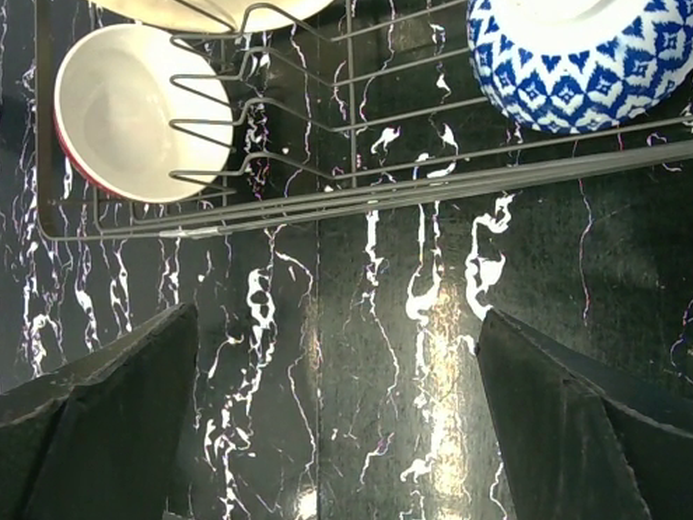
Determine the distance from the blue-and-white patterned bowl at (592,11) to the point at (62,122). Estimated: 0.284m.
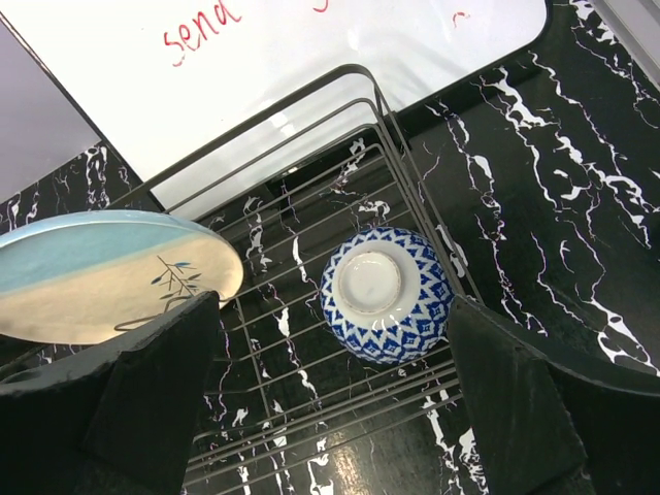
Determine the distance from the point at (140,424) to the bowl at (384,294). Estimated: 0.219m.
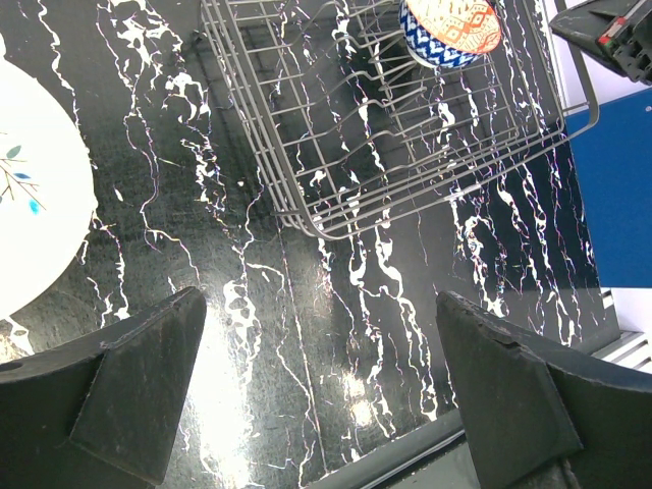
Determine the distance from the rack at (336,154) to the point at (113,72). Estimated: 0.214m.
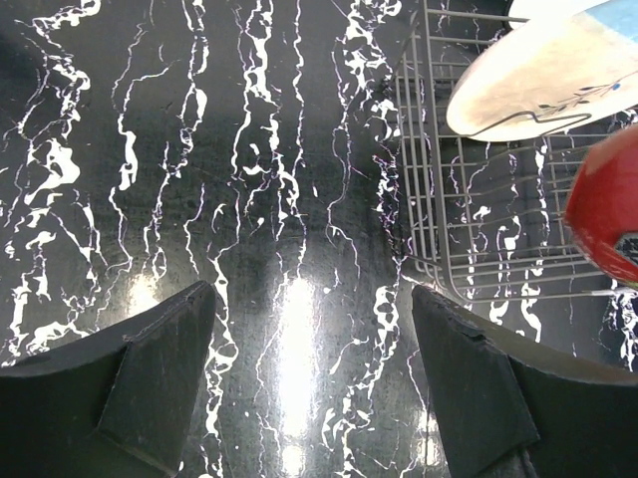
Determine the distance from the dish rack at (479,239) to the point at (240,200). Estimated: 0.251m.
